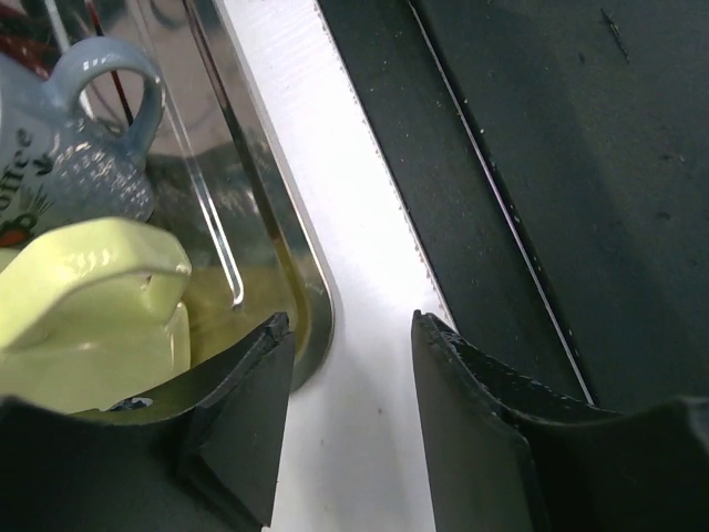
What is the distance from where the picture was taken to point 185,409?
0.225 ft

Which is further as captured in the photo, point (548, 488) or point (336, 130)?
point (336, 130)

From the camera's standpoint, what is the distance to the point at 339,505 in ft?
0.58

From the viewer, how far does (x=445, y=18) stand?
0.587ft

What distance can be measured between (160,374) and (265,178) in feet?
0.29

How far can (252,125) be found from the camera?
0.19 meters

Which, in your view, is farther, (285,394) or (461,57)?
(461,57)

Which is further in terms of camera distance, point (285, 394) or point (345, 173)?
point (345, 173)

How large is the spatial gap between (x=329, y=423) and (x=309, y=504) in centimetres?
3.5

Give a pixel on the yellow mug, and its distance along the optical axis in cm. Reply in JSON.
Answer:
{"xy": [89, 299], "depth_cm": 12.5}

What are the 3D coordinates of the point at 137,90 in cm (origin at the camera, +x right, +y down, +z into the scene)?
(-10.7, -8.9, 21.0)

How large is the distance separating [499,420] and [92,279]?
0.301 ft

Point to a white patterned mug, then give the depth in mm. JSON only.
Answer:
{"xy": [67, 166], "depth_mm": 145}

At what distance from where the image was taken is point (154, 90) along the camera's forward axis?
0.16m

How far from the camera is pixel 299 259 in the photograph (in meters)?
0.18

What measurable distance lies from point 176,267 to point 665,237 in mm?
166

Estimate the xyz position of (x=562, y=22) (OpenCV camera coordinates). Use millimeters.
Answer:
(80, -97, 167)

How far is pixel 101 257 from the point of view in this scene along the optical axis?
0.10m

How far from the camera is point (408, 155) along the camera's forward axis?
0.591ft
